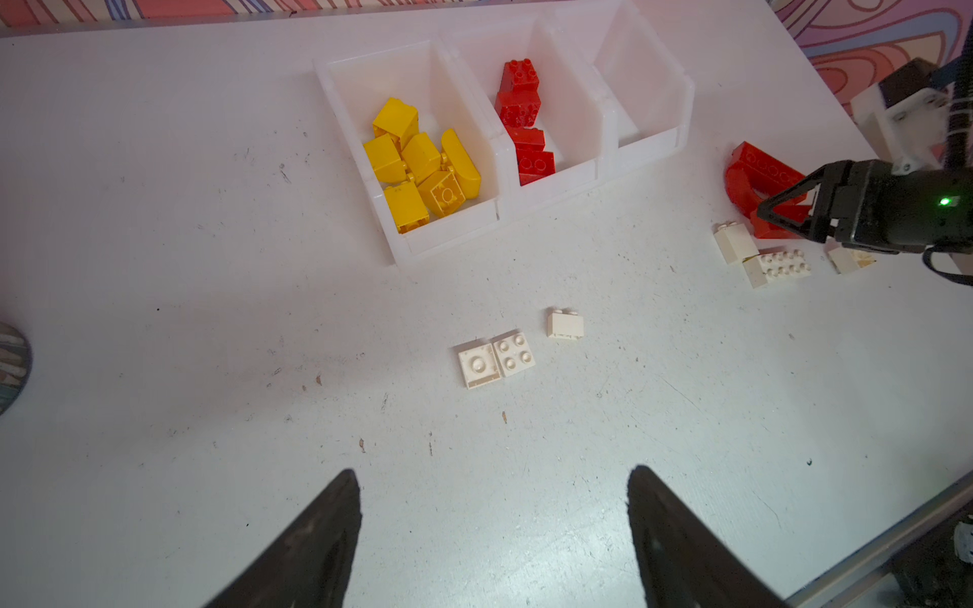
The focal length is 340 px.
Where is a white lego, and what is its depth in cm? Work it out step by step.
Position in the image: (772, 267)
Edge pixels: (747, 274), (804, 260)
Span in the image = sqrt((804 - 747)^2 + (274 - 260)^2) = 59 px
Physical span: about 6.8 cm
Depth = focal length * physical span / span in the image = 340 * 6.8 / 59 = 39.2 cm
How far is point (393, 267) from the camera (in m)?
0.335
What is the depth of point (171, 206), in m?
0.319
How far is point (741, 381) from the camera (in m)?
0.358
